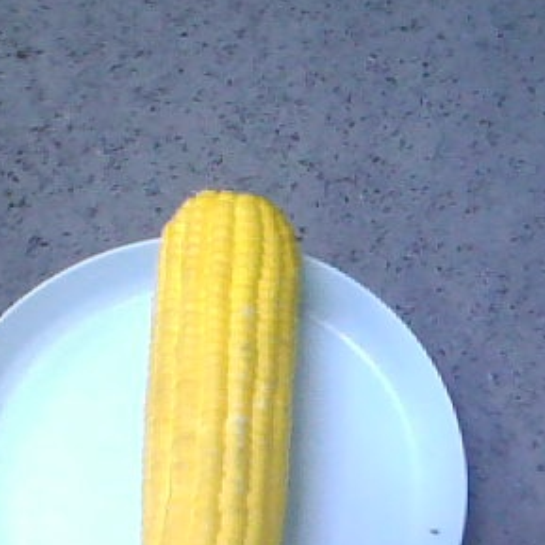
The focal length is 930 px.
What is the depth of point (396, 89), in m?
0.40
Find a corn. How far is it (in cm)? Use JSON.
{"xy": [223, 347], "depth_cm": 29.1}
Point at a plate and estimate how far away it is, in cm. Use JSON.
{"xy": [29, 483], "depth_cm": 33.0}
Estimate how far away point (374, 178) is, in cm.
38.2
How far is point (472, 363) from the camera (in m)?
0.35
